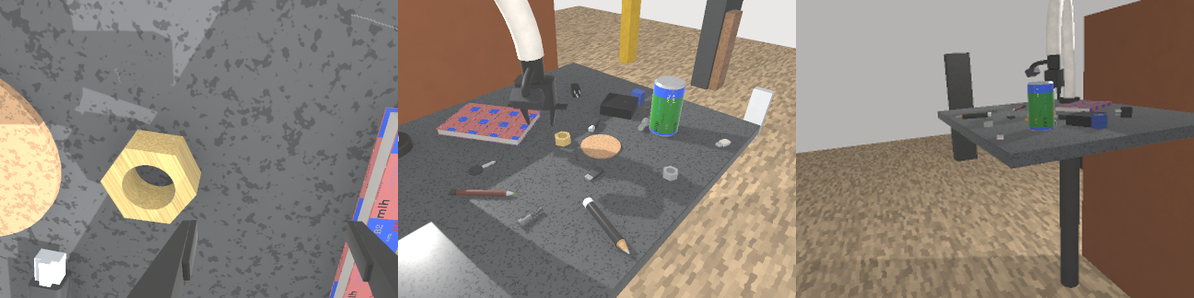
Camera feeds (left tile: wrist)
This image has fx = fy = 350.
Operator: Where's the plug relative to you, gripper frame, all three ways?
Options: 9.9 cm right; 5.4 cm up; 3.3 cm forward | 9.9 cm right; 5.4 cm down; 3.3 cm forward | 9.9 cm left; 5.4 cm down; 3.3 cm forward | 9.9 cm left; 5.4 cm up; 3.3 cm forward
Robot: 9.9 cm left; 5.4 cm down; 3.3 cm forward
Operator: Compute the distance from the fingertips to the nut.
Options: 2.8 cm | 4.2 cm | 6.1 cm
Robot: 6.1 cm
